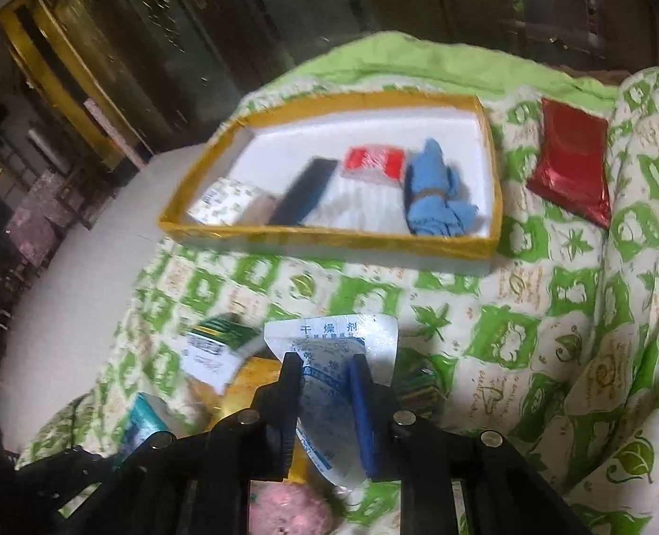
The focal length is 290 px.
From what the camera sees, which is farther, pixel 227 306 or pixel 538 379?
pixel 227 306

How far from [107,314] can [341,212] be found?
1.50 metres

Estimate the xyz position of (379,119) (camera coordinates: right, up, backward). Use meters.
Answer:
(0.055, 0.163, -0.286)

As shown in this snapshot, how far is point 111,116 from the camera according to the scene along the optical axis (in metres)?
1.72

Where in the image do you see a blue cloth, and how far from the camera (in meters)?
(434, 191), 0.182 meters

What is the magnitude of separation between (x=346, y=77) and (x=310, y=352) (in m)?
0.36

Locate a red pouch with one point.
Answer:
(569,163)

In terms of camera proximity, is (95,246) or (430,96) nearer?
(430,96)

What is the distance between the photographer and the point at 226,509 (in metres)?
0.04

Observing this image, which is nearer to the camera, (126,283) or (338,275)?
(338,275)

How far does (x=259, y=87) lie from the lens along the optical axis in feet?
3.96

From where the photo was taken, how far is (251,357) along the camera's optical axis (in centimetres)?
16.2

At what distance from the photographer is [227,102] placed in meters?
1.38

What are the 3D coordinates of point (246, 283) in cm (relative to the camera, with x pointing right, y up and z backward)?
(-6.7, -1.3, -22.7)

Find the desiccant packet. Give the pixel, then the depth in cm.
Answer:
(331, 361), 11.2 cm

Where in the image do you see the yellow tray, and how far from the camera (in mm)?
[326, 236], 176 mm

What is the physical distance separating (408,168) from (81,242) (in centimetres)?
278.7

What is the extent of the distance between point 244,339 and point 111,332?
4.352 ft

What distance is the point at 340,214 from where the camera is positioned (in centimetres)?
18.9

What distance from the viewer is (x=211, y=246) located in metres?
0.25

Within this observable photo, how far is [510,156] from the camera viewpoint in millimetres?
211
